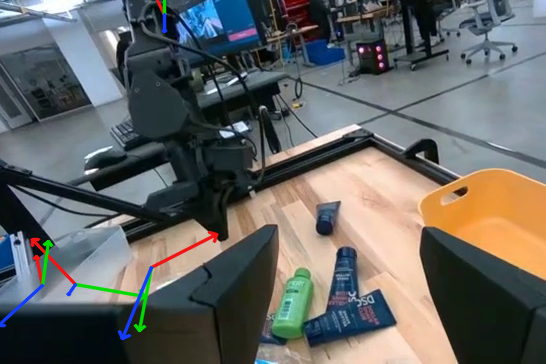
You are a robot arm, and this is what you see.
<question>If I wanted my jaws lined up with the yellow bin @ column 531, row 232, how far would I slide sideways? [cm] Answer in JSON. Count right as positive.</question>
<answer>{"right_cm": 26.8}</answer>
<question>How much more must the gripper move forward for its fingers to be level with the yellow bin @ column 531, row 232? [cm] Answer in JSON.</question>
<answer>{"estimate_cm": 28.4}</answer>
